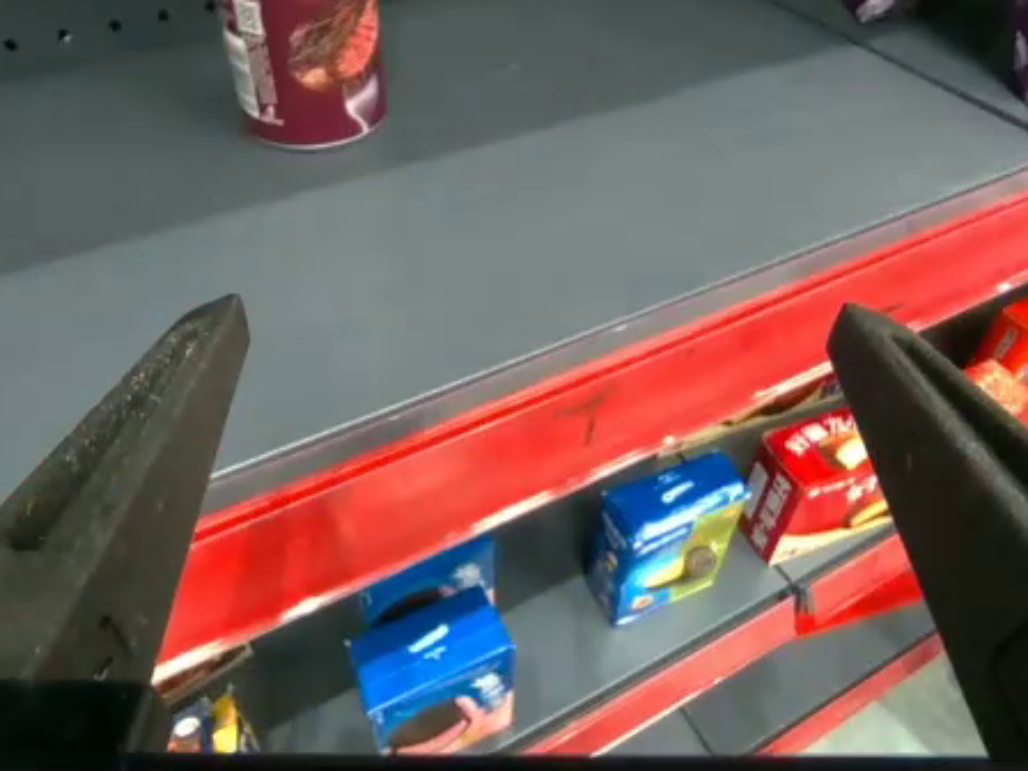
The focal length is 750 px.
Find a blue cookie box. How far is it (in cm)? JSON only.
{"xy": [430, 659], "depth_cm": 42.0}
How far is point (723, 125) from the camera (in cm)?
33.9
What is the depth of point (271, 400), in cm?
21.4
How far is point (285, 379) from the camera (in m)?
0.22
